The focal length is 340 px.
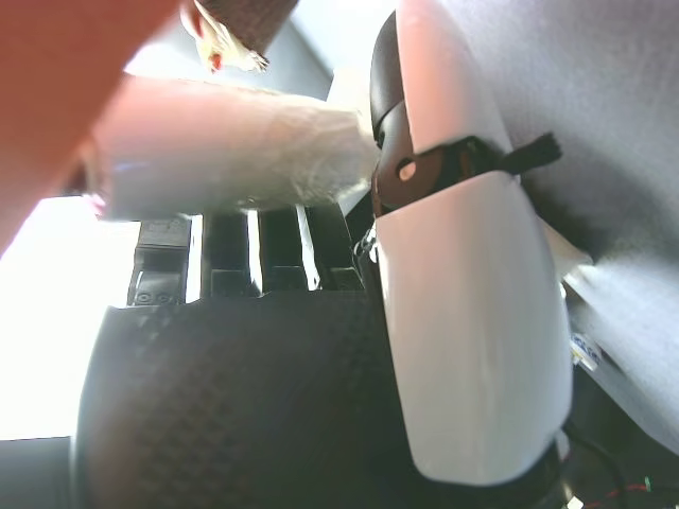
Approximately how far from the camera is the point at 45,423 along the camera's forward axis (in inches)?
23.66

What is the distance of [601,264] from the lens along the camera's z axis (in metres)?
0.168

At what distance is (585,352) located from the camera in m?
0.332

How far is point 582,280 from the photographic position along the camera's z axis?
0.691 feet

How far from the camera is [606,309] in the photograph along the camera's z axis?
0.215 meters

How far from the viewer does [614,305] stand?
7.80 inches

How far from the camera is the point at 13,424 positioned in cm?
56.4

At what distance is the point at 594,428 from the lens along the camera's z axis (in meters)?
0.631

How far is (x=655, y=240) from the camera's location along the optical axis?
0.112 metres

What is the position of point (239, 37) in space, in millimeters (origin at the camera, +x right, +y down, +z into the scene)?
(-67, -155, 215)

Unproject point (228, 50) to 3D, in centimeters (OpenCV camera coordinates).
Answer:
(-7.8, -15.5, 22.9)

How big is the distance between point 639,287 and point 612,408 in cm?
62.5

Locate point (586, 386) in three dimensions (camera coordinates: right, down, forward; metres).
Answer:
(0.466, 0.216, 0.621)
